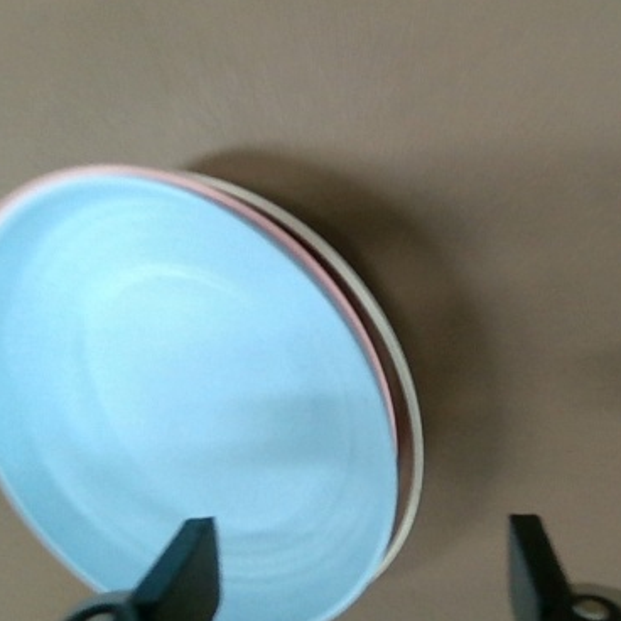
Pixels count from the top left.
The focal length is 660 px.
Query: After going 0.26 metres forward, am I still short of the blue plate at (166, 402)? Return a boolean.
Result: False
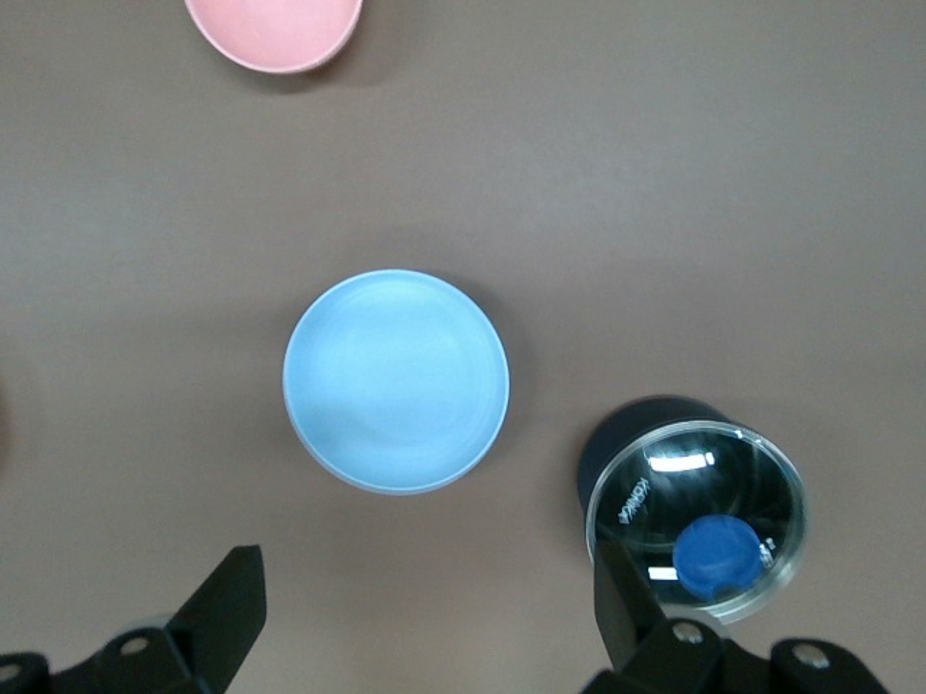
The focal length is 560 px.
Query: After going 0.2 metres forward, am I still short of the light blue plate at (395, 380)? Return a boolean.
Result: True
